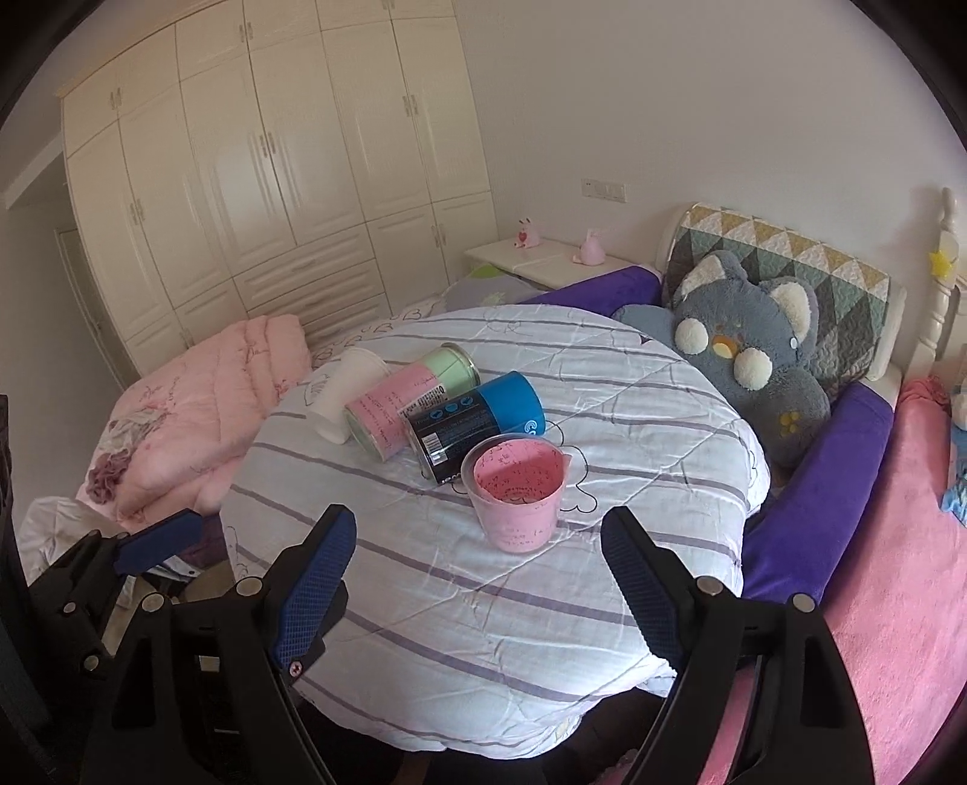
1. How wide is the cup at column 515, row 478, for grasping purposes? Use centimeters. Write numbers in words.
six centimetres
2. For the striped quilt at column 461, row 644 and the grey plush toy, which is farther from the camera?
the grey plush toy
